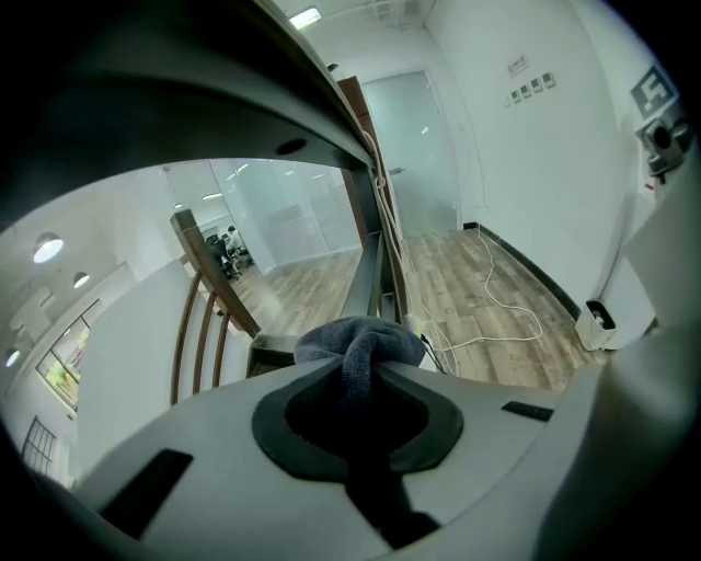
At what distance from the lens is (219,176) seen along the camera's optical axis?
2115 mm

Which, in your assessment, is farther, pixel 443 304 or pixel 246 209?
pixel 246 209

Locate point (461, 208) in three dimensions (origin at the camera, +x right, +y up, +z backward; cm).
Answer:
(158.8, 100.5, -204.9)

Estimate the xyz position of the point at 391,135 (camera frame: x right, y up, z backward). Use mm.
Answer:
(526, 1903, -1777)

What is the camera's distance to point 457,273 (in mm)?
1401

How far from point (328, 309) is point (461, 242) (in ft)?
5.942

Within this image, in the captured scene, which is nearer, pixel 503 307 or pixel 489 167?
pixel 503 307

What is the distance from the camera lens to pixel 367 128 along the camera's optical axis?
0.420m

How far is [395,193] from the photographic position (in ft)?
7.114

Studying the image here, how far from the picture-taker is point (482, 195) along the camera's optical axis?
166.7cm

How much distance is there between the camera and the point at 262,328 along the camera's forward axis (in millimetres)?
1567

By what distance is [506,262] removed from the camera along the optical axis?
128.6 centimetres

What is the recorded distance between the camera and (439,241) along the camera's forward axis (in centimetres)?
204.7

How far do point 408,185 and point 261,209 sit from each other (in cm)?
252.1

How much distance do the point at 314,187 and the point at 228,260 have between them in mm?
2657

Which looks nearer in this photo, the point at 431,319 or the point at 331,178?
the point at 431,319

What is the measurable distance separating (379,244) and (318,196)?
2.498 m

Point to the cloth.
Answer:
(358, 342)
